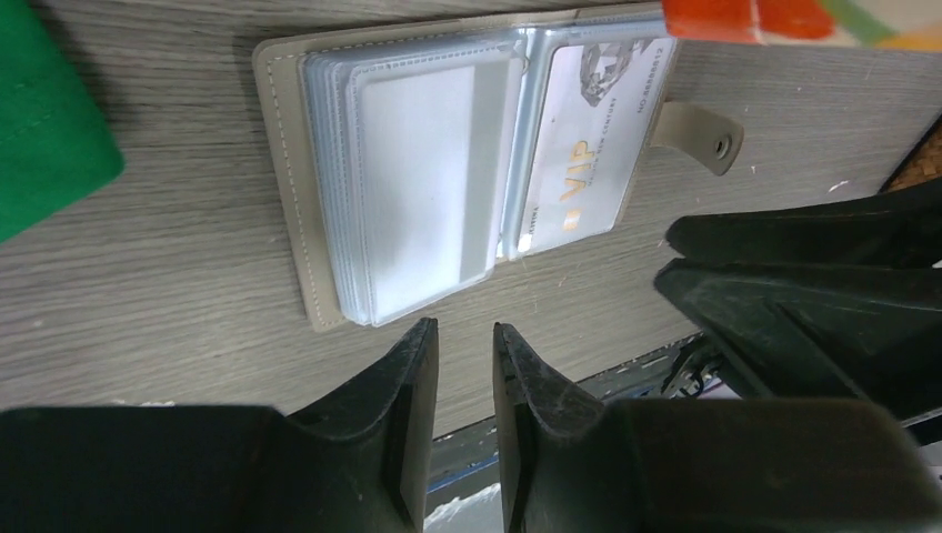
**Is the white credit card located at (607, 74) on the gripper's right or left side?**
right

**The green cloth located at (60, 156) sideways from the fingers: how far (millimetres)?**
81 mm to the left

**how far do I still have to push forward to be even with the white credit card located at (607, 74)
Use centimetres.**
about 7.9 cm

